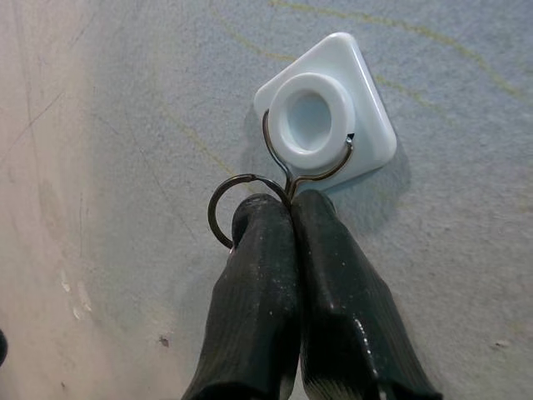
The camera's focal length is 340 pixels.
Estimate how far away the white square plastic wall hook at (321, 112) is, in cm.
10.4
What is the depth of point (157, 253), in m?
0.168
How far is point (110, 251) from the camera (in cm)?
20.1
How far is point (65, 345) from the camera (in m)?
0.304
